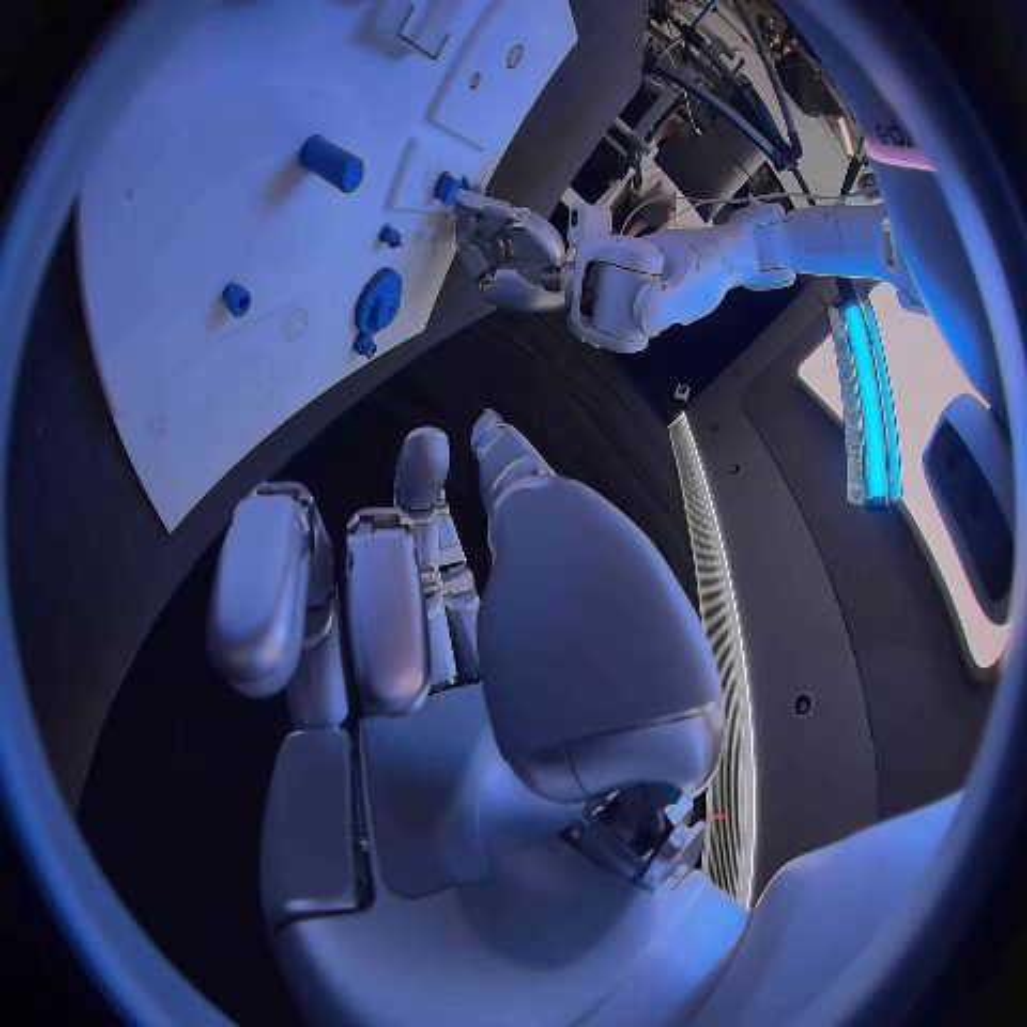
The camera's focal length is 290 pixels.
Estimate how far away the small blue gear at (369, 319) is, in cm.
25.1
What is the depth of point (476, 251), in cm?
26.5
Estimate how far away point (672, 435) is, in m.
2.493
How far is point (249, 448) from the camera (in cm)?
18.8
